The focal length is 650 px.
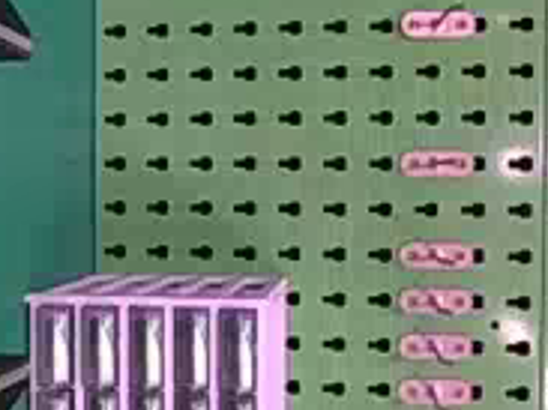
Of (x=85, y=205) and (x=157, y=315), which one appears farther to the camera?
(x=85, y=205)

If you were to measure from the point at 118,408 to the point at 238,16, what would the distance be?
42.1 centimetres

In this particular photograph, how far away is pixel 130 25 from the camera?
2.386ft

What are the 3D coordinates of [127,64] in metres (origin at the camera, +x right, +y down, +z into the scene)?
(-0.162, -0.157, 0.729)

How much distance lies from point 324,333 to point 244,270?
0.369 feet

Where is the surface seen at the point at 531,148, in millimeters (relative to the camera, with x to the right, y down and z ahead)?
(274, -60, 672)

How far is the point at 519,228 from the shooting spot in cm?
67.6

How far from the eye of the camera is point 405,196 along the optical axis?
0.692 m

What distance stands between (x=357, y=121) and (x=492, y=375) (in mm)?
310

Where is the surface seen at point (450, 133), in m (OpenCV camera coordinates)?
(0.190, -0.077, 0.684)

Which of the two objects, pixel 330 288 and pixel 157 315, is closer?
pixel 157 315

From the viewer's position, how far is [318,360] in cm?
70.9

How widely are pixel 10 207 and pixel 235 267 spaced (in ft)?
0.810

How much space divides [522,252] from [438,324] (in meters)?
0.124

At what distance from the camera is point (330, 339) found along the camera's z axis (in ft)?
2.317

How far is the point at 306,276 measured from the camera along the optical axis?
0.709 meters

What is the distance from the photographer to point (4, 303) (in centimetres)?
56.3

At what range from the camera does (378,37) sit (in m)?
0.690

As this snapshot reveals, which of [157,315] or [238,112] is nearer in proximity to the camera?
[157,315]

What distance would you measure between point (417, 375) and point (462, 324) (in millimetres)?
74

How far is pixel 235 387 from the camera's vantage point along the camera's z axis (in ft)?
1.864
